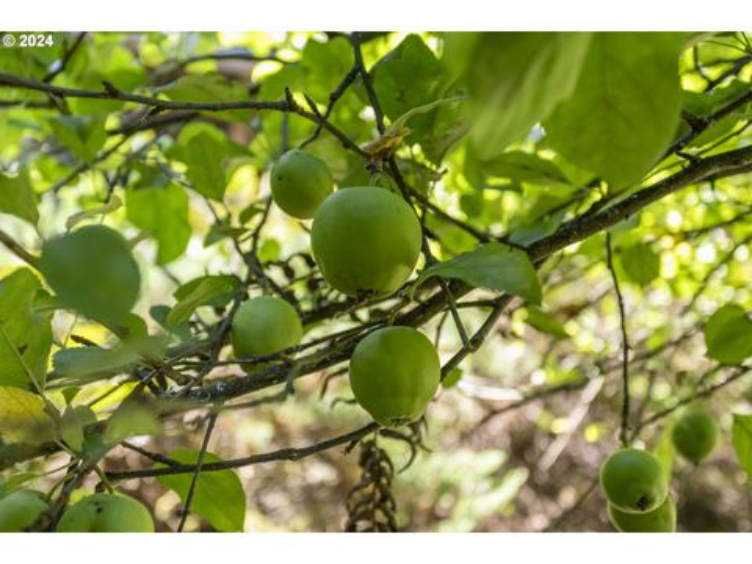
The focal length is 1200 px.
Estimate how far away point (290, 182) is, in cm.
70.5
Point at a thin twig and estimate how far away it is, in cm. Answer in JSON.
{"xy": [624, 348], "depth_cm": 81.1}
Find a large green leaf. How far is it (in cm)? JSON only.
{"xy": [621, 107], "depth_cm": 43.0}
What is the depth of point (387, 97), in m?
0.713
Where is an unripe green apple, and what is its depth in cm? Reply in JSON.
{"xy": [365, 242], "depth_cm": 56.7}
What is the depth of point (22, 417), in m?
0.613
